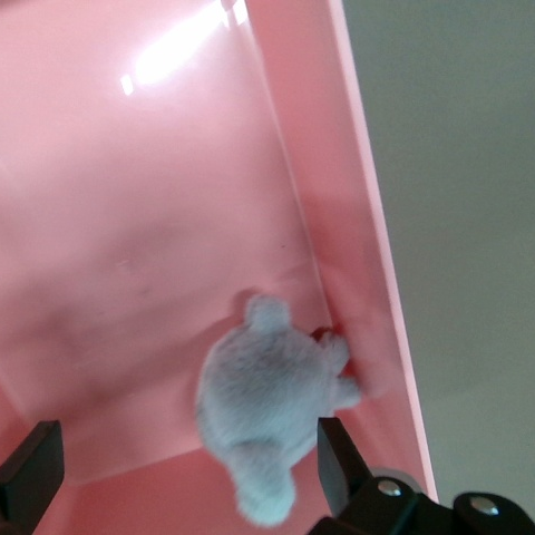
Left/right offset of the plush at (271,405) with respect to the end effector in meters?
0.038 right
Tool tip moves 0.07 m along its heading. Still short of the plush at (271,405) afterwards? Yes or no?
no
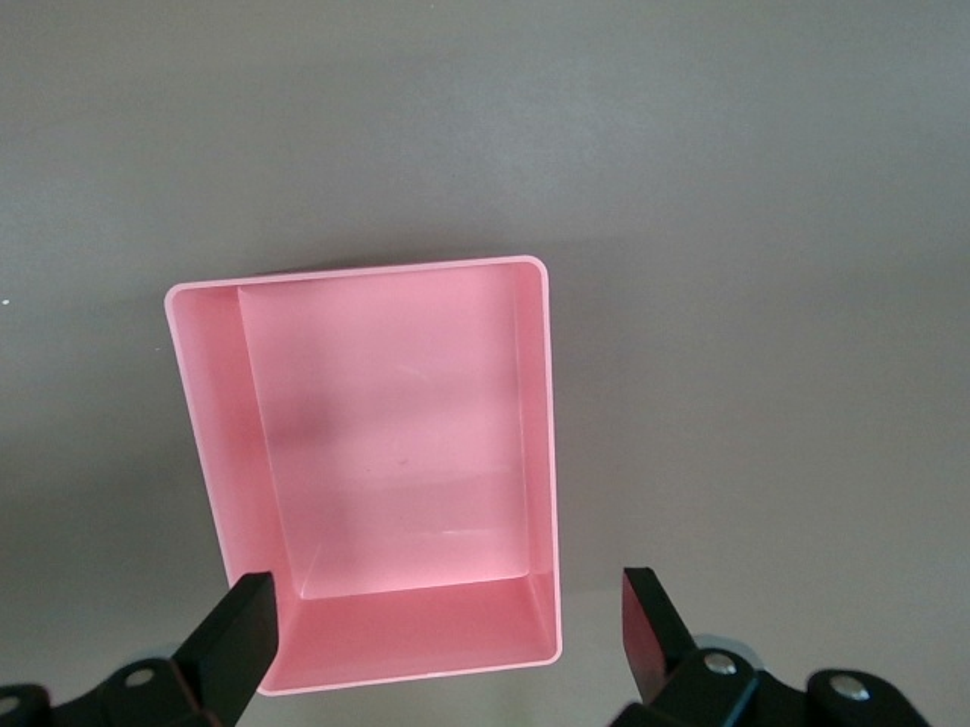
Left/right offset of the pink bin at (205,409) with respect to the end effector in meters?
0.182 left
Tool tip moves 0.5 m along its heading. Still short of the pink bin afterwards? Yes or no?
no
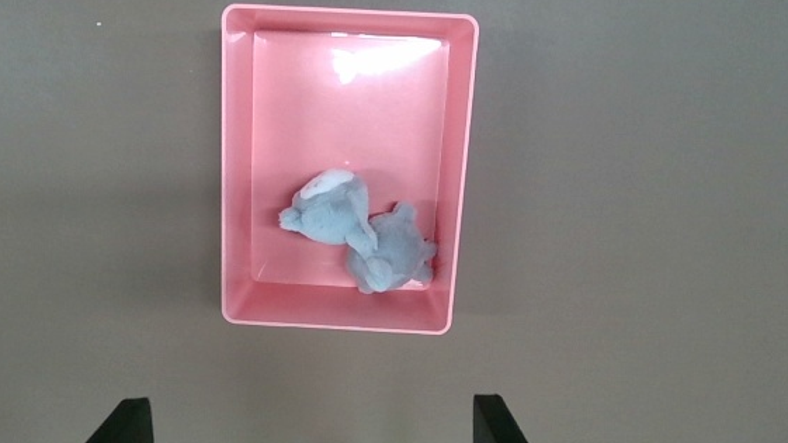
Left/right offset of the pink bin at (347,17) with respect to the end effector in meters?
0.013 right
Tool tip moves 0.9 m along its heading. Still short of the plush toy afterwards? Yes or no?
no
